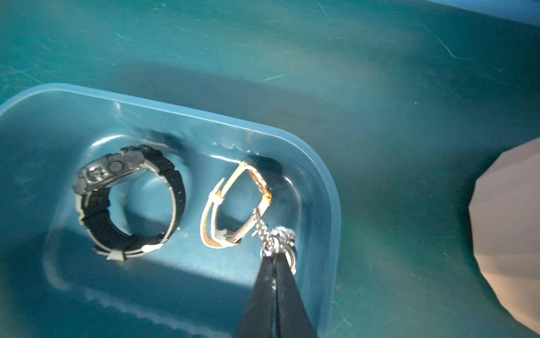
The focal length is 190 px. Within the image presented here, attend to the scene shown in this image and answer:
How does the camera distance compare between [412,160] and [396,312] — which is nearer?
[396,312]

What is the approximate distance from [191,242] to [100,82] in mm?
190

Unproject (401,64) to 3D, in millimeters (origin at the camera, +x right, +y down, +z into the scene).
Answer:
(139, -95, 199)

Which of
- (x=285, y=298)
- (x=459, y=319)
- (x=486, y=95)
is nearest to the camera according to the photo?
(x=285, y=298)

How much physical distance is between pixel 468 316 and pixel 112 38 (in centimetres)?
42.8

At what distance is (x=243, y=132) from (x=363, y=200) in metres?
0.125

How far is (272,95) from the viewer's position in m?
0.197

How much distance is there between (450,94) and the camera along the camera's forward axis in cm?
19.1

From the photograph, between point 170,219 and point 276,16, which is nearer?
point 170,219

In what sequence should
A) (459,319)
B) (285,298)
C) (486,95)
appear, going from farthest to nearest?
(486,95)
(459,319)
(285,298)

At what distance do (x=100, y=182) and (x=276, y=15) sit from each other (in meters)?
0.227

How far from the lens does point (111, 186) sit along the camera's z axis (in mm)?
148

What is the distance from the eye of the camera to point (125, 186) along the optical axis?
17.6 cm

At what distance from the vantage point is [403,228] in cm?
16.9

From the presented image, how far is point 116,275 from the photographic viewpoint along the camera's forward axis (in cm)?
16.4

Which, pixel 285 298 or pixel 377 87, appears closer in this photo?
pixel 285 298

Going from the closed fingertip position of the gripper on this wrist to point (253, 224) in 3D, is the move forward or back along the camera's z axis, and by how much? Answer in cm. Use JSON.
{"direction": "forward", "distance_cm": 6.2}

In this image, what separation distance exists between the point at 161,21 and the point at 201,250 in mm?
240

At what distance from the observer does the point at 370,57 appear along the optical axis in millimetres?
202

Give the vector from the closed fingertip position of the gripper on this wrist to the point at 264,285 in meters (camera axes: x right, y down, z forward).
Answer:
(-0.002, -0.010, -0.028)

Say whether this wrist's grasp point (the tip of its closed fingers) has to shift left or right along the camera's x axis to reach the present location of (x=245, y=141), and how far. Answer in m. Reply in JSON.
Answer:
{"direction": "left", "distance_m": 0.018}

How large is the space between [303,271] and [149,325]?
0.130 metres

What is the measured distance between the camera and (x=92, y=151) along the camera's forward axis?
177 millimetres

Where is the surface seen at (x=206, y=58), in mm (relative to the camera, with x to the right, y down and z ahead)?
(-69, -106, 208)

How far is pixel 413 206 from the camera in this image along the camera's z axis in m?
0.172

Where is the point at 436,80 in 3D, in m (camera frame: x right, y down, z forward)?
(0.172, -0.078, 0.194)

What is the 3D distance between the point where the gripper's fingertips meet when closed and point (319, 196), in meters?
0.057
